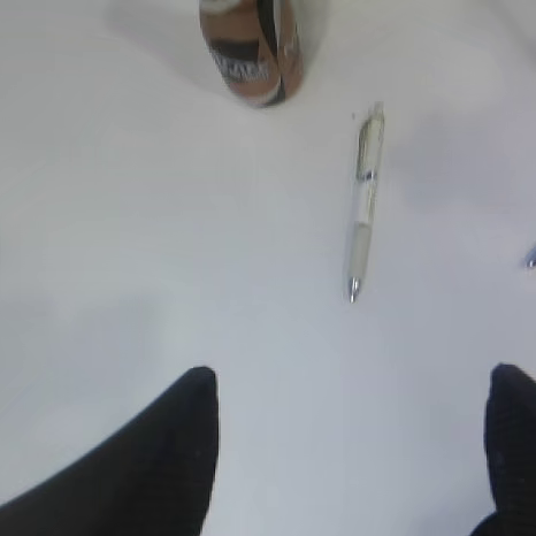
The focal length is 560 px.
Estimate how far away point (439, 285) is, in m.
0.384
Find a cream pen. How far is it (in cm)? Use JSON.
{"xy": [366, 201], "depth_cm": 38.7}
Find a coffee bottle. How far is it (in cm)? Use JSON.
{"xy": [249, 45], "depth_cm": 33.3}
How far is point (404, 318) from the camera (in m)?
0.380
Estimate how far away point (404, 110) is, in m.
0.409
